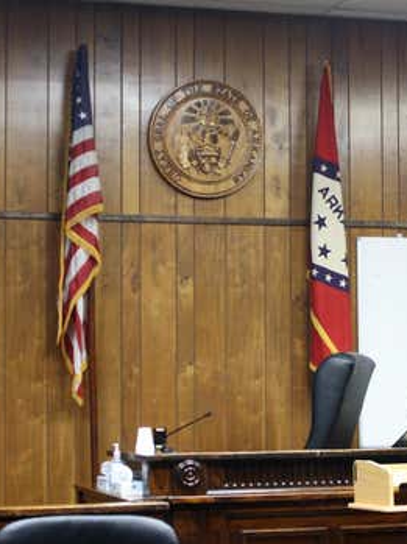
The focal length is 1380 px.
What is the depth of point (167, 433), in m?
6.29
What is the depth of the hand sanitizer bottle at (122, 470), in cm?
568.6
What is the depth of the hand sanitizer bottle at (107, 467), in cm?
595.3
